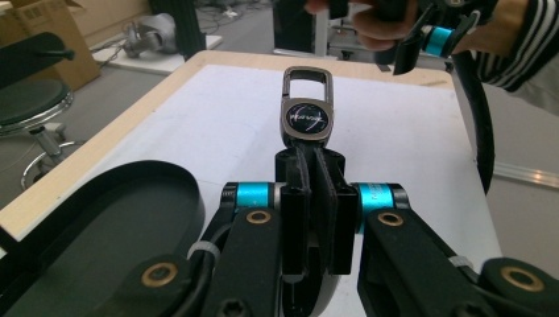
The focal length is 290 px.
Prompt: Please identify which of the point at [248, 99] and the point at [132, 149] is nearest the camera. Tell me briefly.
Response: The point at [132, 149] sits closer.

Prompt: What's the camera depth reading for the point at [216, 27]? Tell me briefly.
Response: The depth is 281.8 cm.

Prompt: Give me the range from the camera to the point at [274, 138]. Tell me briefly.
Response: 43.4 cm from the camera.

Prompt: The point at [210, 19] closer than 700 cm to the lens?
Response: Yes

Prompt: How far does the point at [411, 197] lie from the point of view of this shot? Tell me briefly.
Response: I'd say 34.0 cm.

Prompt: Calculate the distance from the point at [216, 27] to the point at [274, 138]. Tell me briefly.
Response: Approximately 276.8 cm.

